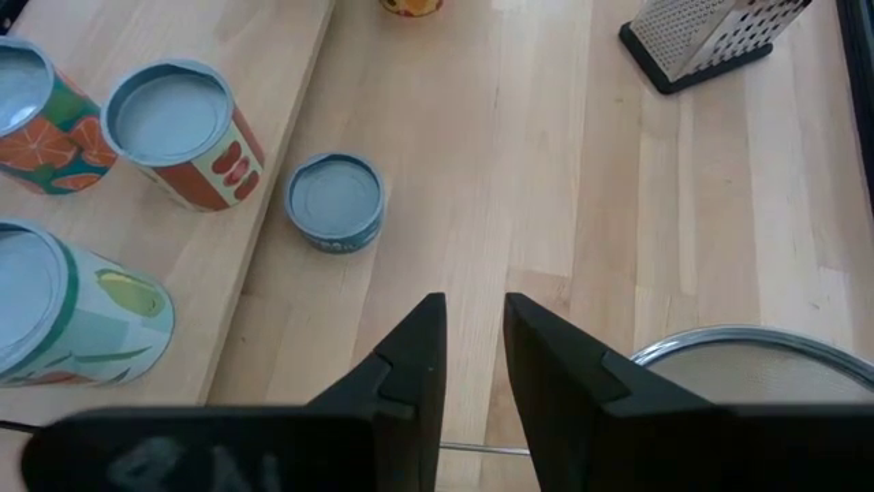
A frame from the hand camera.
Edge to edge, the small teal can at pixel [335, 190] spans 6.5 cm.
